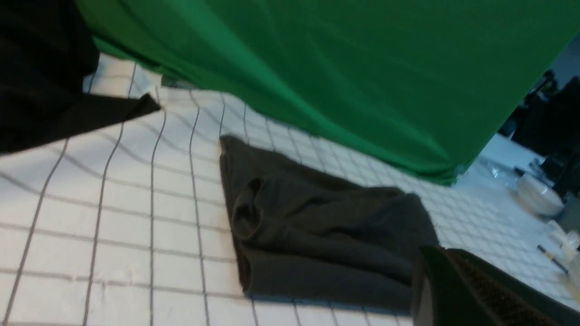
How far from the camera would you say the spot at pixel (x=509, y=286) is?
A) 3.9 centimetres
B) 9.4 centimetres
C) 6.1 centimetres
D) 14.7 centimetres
B
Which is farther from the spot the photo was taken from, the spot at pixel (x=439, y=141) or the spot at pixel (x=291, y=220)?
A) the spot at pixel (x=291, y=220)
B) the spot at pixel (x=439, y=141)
B
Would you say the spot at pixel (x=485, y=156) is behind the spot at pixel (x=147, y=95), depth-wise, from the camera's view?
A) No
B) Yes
B
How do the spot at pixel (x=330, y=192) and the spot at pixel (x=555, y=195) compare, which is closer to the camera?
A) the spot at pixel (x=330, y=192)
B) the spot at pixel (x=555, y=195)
A
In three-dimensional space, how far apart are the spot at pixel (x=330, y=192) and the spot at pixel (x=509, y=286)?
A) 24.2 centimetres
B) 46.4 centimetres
B
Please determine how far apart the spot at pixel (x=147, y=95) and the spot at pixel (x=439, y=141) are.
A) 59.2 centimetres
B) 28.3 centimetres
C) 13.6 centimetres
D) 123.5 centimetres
A
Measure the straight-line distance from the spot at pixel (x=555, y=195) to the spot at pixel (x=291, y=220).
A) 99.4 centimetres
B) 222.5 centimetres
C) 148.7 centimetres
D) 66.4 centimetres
A
